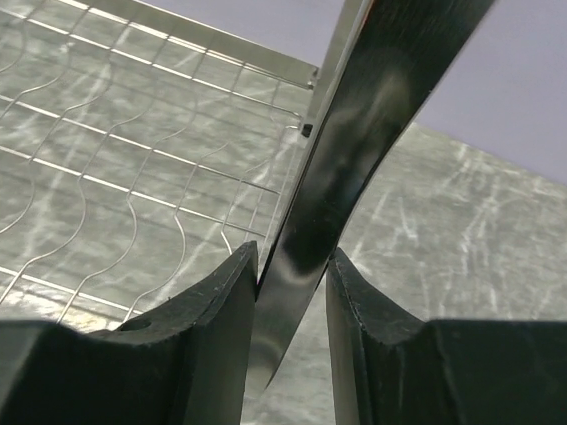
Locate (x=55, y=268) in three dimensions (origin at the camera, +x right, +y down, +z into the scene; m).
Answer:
(-0.179, 0.044, 0.318)

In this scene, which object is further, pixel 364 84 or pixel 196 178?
pixel 196 178

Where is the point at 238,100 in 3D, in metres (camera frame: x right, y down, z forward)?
(-0.047, -0.118, 0.416)

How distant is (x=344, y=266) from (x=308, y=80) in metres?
0.365

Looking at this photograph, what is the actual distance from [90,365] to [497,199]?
18.12 inches

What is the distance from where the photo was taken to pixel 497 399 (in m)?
0.029

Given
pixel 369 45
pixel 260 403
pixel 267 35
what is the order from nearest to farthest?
1. pixel 369 45
2. pixel 260 403
3. pixel 267 35

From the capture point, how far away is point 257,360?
0.516ft

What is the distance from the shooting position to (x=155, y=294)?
32.3cm

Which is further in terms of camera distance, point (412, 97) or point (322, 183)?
point (322, 183)

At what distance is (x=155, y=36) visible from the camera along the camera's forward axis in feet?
1.420

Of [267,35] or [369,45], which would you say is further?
[267,35]

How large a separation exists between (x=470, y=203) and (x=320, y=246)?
351 millimetres

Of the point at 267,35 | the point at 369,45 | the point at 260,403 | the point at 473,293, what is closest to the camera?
the point at 369,45

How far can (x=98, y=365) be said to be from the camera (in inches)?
1.69

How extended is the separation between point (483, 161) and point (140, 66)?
0.392 m

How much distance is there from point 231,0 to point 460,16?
39.6 centimetres

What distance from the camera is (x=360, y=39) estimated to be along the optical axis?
0.245ft

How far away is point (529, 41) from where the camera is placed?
32.7 centimetres

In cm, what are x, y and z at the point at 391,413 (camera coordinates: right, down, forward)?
(1.3, 2.3, 4.5)

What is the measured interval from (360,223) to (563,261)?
231 mm

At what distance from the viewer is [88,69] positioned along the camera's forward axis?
40.1 cm

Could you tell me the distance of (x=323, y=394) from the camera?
12.27 inches
